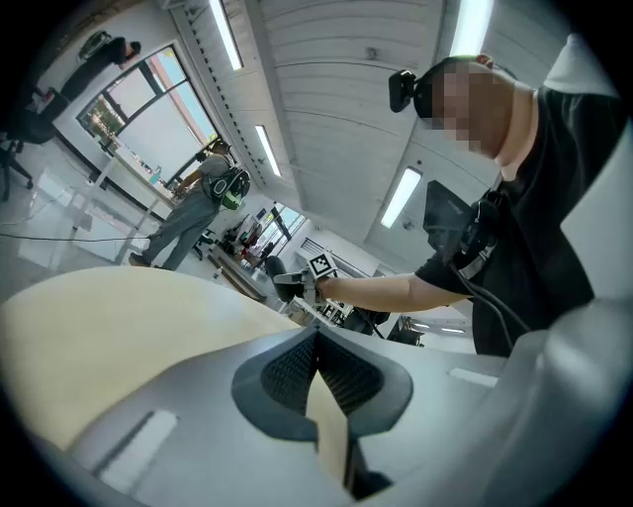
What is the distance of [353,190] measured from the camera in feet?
8.50

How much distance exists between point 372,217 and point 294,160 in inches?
75.96

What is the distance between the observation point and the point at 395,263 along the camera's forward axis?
3.38 meters

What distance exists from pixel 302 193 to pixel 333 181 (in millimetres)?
1139

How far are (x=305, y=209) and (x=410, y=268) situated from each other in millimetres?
3232

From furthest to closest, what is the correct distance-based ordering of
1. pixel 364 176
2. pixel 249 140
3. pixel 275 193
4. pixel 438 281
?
pixel 275 193, pixel 249 140, pixel 364 176, pixel 438 281

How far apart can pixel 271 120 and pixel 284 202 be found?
2465 mm

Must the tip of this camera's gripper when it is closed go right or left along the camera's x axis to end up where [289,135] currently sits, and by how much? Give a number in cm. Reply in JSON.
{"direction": "left", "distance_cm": 46.8}

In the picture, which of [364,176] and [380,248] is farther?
[380,248]

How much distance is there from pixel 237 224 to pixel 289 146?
3.18 meters

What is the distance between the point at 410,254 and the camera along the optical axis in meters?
3.07

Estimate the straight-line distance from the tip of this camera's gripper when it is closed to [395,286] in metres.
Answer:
0.34

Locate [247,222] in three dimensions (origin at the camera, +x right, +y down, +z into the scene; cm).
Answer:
(-225.4, -101.3, 467.7)

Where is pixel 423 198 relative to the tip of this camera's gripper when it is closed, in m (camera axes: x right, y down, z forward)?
(1.554, -0.832, 1.685)

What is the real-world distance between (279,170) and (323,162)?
1010 mm

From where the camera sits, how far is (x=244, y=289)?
302.1 centimetres

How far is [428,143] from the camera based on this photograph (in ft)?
3.85

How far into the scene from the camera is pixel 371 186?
7.430 feet

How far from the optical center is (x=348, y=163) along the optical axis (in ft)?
7.07

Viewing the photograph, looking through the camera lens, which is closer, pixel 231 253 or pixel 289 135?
pixel 289 135

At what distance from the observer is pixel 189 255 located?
94.51 inches

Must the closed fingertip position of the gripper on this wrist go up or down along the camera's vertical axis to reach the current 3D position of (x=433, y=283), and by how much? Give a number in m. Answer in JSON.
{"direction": "down", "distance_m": 0.027}

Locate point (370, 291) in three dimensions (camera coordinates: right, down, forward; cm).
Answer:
(15.3, 10.8, 39.1)

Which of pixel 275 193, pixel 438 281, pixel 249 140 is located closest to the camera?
pixel 438 281

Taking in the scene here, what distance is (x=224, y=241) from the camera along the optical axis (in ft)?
14.57

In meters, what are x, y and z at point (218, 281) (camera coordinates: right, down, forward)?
(-1.906, 0.574, 2.596)

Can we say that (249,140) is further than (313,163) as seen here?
Yes
